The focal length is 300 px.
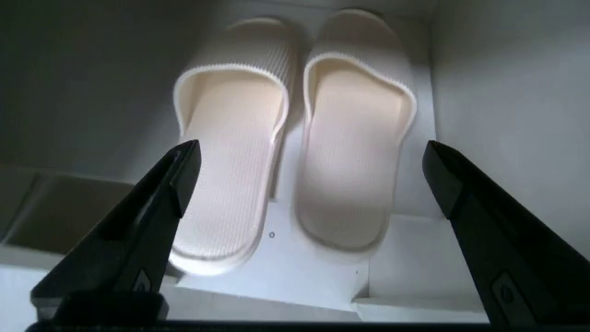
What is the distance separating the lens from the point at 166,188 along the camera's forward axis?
0.329 ft

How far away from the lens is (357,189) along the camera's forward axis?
228 mm

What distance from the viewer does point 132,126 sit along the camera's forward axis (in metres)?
0.257

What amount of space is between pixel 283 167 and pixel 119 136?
0.142 m

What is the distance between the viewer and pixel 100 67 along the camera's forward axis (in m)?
0.279

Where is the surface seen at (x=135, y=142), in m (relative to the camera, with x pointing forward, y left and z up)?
(0.251, 0.132, 0.018)

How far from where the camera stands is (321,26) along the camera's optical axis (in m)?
0.290

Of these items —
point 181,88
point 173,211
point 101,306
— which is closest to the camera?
point 101,306

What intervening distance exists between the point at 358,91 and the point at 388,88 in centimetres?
2.5

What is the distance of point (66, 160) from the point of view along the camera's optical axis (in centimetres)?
24.7

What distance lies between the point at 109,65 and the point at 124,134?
0.257 ft

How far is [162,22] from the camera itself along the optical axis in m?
0.300

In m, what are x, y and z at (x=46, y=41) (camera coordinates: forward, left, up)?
(0.288, 0.238, 0.118)

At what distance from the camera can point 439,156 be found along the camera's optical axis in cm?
11.1

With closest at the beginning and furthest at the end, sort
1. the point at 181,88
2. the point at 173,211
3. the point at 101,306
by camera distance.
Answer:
the point at 101,306 < the point at 173,211 < the point at 181,88

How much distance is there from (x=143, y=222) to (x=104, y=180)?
0.628ft

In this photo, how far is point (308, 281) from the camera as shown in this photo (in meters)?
0.413

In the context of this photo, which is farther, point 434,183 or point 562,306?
point 434,183

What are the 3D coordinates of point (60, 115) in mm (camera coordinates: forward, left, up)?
(262, 204, 43)

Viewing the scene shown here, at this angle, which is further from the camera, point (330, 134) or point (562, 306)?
point (330, 134)

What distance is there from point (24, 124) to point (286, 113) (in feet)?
0.748

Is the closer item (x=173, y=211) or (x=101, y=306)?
(x=101, y=306)

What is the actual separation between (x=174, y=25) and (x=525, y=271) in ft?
1.086
